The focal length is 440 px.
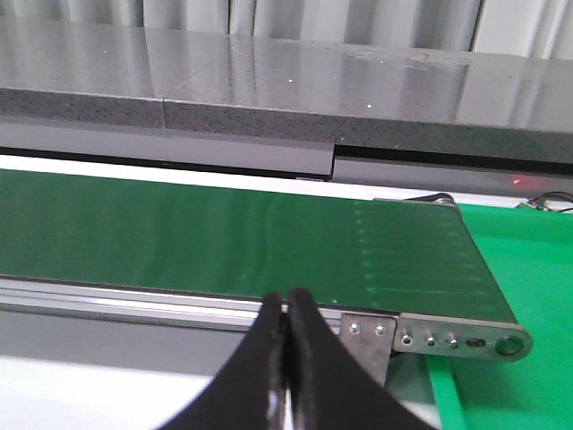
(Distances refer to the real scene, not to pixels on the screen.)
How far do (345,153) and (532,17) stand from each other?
2.529 feet

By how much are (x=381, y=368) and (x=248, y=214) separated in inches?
6.25

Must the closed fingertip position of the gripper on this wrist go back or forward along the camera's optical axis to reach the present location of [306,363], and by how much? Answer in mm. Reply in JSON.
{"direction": "back", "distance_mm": 37}

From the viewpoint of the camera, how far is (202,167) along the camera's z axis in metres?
0.609

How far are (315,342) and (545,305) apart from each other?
0.389 meters

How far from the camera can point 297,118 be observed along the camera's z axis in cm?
55.2

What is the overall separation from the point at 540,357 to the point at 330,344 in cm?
32.7

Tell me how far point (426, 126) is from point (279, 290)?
0.348 m

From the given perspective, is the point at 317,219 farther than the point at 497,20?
No

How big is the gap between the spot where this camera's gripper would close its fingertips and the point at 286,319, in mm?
22

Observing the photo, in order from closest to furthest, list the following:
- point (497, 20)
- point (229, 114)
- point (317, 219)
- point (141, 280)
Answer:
point (141, 280) → point (317, 219) → point (229, 114) → point (497, 20)

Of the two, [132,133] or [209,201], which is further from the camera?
[132,133]

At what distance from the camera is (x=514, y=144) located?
1.789ft

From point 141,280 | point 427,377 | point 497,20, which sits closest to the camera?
point 141,280

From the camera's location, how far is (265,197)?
0.400m

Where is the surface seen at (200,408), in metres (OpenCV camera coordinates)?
(-0.012, 0.030, 0.066)

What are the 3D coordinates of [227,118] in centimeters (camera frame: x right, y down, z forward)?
(-7.1, -10.9, 55.9)

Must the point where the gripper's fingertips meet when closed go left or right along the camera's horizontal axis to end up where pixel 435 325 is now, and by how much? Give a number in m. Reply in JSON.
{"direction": "right", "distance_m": 0.089}

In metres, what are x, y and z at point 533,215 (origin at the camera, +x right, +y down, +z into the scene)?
(0.269, 0.012, 0.480)

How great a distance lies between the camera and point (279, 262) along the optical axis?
31.4 cm

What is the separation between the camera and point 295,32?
1.139 meters

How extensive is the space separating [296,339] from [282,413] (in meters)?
0.023

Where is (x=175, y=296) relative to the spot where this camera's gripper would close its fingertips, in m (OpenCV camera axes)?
(-0.071, 0.026, 0.162)

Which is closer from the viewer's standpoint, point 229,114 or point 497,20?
point 229,114

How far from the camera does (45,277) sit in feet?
0.933

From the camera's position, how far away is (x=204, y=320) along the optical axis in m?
0.283

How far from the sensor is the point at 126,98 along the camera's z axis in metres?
0.556
